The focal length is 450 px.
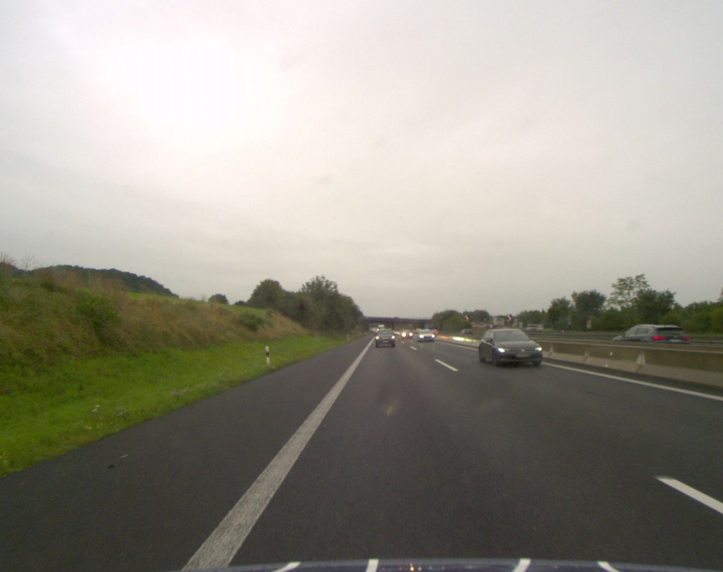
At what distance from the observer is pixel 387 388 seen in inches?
483

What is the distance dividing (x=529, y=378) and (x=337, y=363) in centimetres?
1073

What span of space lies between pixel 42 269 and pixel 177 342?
18.2ft

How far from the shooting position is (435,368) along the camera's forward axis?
17738 millimetres

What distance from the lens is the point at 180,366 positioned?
55.9ft

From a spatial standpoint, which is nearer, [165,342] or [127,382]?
[127,382]

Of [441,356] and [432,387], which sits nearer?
[432,387]

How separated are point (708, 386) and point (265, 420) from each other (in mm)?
9980

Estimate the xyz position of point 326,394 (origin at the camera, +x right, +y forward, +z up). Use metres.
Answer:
(-0.92, 11.59, -2.88)

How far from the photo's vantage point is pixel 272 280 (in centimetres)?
5423

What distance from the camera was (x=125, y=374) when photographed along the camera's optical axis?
536 inches

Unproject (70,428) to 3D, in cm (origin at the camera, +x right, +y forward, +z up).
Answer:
(-528, 805, -260)

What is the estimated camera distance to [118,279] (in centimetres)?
2088

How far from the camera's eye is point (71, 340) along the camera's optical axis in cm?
1353

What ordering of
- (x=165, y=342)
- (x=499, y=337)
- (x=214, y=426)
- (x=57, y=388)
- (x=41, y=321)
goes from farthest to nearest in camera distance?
(x=499, y=337) → (x=165, y=342) → (x=41, y=321) → (x=57, y=388) → (x=214, y=426)

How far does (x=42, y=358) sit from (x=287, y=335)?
30327mm

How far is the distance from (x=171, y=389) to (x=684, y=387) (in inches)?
534

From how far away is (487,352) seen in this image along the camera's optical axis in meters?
18.5

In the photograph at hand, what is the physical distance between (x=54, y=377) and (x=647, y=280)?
88.0 meters

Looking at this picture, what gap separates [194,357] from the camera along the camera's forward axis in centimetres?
1930

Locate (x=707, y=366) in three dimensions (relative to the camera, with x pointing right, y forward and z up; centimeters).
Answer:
(822, 1023, -191)

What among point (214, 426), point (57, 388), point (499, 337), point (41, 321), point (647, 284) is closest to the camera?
point (214, 426)

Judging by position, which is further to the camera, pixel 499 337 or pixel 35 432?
pixel 499 337
